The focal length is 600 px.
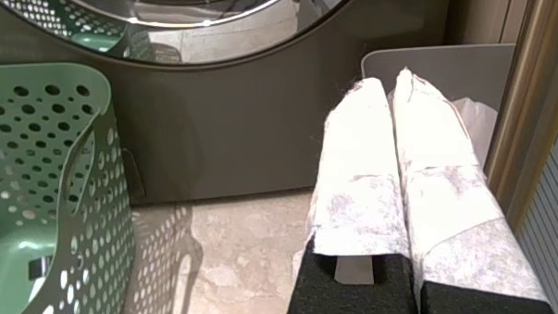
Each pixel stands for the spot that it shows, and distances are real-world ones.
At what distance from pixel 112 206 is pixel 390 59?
396 millimetres

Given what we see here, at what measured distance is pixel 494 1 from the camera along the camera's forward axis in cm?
74.6

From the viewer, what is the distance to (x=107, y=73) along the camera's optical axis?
0.793 metres

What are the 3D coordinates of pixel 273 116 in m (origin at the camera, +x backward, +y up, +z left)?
(-0.865, 0.059, 0.005)

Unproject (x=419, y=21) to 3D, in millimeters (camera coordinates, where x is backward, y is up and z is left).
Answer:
(-783, 182, -190)

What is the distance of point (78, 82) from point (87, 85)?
0.041 ft

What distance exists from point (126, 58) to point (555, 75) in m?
0.566

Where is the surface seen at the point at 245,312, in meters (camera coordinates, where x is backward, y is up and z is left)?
(-0.870, -0.218, 0.043)

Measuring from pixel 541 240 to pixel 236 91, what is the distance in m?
0.476

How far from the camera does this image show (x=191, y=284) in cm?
90.2

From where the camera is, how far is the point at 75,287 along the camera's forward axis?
649 mm

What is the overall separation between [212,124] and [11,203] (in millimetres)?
325

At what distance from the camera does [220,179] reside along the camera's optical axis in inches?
37.54

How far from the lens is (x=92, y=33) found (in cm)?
74.0

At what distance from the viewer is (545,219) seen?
448mm

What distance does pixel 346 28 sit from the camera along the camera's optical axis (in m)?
0.768

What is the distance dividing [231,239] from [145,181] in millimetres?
160

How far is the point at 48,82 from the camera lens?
78.8 centimetres
